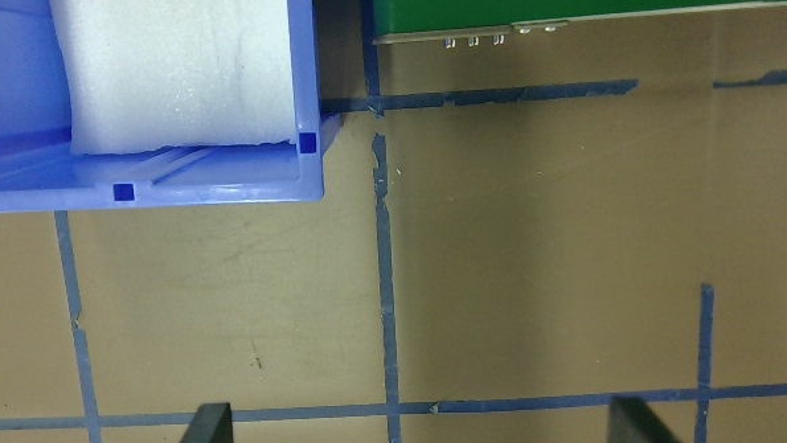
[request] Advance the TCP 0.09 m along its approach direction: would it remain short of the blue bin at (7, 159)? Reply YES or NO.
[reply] YES.
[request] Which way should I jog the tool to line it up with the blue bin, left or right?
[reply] left
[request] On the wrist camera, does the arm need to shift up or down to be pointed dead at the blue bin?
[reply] up
